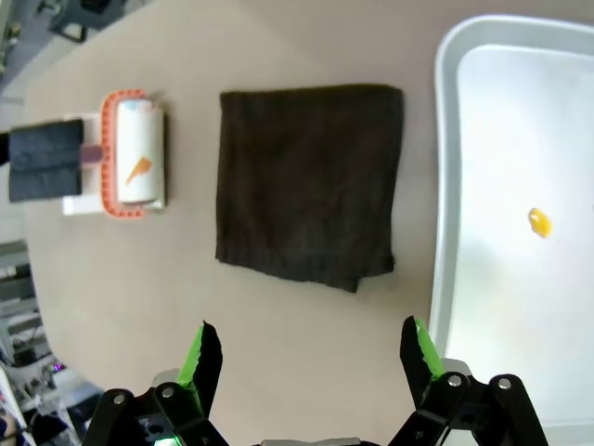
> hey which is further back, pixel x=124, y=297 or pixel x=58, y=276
Pixel x=58, y=276 is deeper.
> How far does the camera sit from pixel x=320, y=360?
30.6 centimetres, roughly.
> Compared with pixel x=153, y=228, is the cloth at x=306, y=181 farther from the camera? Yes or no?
no
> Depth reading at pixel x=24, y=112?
Depth: 53.7 centimetres.
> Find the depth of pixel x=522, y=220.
21.8 centimetres or so.
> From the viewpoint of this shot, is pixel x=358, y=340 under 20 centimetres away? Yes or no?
no
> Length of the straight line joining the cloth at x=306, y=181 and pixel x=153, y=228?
About 20.5 centimetres.
